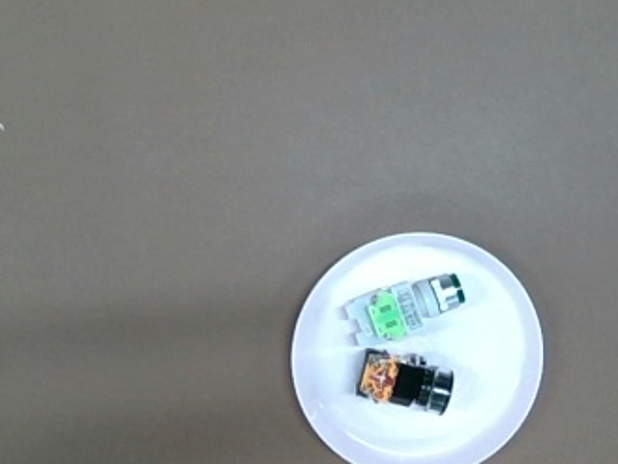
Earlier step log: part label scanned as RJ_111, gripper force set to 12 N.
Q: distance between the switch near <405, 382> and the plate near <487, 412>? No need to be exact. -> 75 millimeters
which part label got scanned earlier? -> RJ_111
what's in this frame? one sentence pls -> Two small switch-like electrical components, one grey with a green part and one black with orange, lie on a round white plate.
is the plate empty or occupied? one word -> Occupied
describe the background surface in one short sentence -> It's a plain grey-brown surface.
